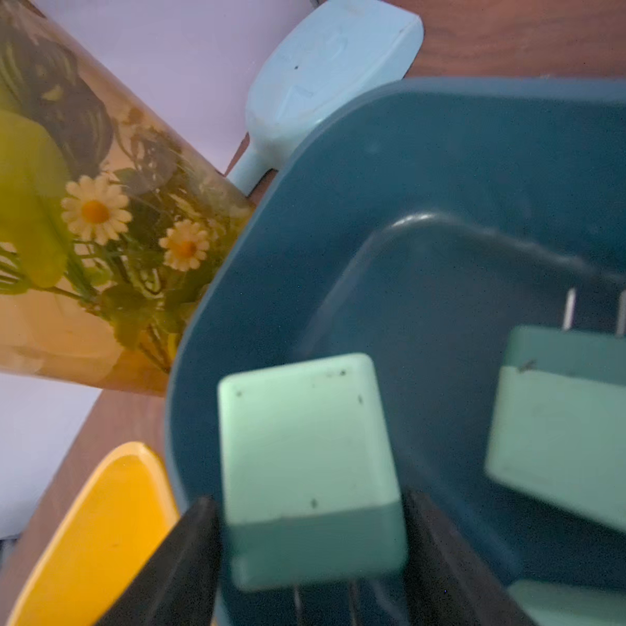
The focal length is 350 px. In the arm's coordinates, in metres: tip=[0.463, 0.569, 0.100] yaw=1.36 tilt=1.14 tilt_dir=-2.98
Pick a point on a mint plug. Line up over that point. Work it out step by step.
Mint plug: pixel (306, 433)
Where the gripper would land: (298, 515)
Gap right in the picture: about 0.015 m
Gap up in the picture: about 0.015 m
Picture right, in the arm's axes = (cos(yaw), sin(yaw)) = (cos(1.36), sin(1.36)) = (0.209, 0.978)
Picture up, in the arm's axes = (-sin(yaw), cos(yaw)) = (-0.978, 0.209)
Move = gap right * picture right + gap up * picture up = 0.015 * (0.209, 0.978) + 0.015 * (-0.978, 0.209) = (-0.012, 0.018) m
Target = tip + move = (0.463, 0.569) + (-0.012, 0.018) = (0.451, 0.587) m
Distance to move = sqrt((-0.012)^2 + 0.018^2) = 0.022 m
Lined up before moving (within 0.02 m)? 0.022 >= 0.02, so no
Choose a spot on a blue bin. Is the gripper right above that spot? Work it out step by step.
Blue bin: pixel (485, 161)
Where the gripper would land: (298, 515)
Gap right in the picture: about 0.069 m
Gap up in the picture: about 0.107 m
Picture right, in the arm's axes = (cos(yaw), sin(yaw)) = (cos(1.36), sin(1.36)) = (0.209, 0.978)
Picture up, in the arm's axes = (-sin(yaw), cos(yaw)) = (-0.978, 0.209)
Move = gap right * picture right + gap up * picture up = 0.069 * (0.209, 0.978) + 0.107 * (-0.978, 0.209) = (-0.090, 0.090) m
Target = tip + move = (0.463, 0.569) + (-0.090, 0.090) = (0.373, 0.659) m
Distance to move = sqrt((-0.090)^2 + 0.090^2) = 0.127 m
Lined up (within 0.02 m)? 0.127 >= 0.02, so no
